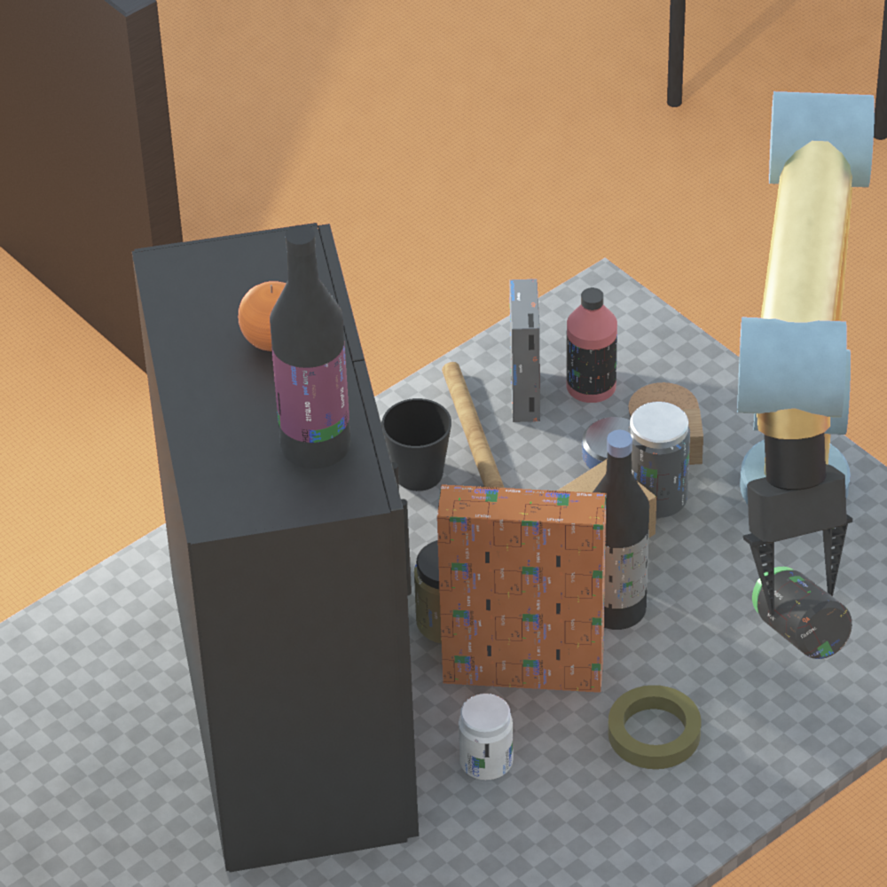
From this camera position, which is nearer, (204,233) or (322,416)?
(322,416)

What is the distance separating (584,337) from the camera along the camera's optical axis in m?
4.239

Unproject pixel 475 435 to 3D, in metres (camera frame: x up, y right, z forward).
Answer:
(0.010, 0.043, 4.245)

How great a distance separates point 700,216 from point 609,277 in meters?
1.223

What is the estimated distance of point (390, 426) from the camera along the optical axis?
13.771 feet

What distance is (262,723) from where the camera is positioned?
3607 mm

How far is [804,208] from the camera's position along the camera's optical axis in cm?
367.6

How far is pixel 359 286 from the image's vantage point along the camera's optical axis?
5.579 metres

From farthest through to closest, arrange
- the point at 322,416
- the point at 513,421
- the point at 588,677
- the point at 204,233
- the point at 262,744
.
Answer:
1. the point at 204,233
2. the point at 513,421
3. the point at 588,677
4. the point at 262,744
5. the point at 322,416

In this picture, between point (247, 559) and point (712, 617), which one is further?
point (712, 617)

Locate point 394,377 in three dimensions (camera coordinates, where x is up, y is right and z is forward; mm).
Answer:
(111, -83, 5418)

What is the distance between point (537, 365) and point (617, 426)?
13.2cm

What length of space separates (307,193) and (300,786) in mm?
2221

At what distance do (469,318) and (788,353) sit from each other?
6.518 feet

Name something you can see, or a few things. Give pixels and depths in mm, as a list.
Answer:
- bottle [624, 537]: 3915 mm
- jar [804, 614]: 3658 mm

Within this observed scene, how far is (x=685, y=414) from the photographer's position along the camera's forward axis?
4.098 m

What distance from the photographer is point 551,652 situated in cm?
391.8

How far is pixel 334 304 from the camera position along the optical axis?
10.952 feet
